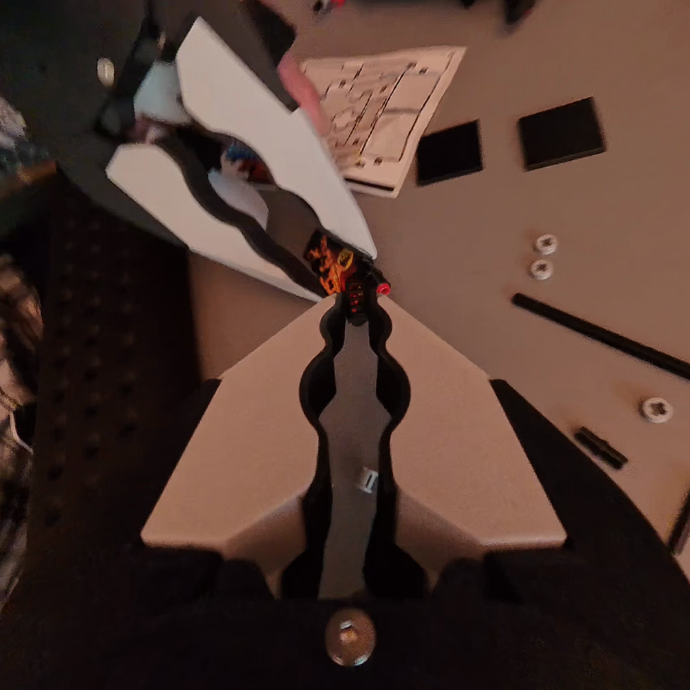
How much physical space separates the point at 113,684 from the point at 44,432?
219 mm

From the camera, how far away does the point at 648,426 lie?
13.7 centimetres

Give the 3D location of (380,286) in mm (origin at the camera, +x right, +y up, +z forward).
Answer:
(16, 26, 184)

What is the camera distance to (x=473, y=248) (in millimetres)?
189

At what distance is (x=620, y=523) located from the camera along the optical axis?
65mm

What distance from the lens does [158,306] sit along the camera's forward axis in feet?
0.76

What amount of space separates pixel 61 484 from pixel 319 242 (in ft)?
0.54

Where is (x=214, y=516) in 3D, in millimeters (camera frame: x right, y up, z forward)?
(-20, -26, 67)

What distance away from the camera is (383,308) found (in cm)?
12.1

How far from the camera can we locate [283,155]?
0.16 meters

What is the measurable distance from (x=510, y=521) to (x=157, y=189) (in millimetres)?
173

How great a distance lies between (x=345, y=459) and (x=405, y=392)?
0.297 feet

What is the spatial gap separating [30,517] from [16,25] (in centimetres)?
19.8

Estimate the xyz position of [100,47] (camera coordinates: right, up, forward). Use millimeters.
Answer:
(-82, 100, 146)

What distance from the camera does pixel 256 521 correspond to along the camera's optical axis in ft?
0.22

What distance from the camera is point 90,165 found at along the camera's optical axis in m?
0.17

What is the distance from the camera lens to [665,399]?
13.4cm

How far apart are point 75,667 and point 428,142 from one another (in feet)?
0.77
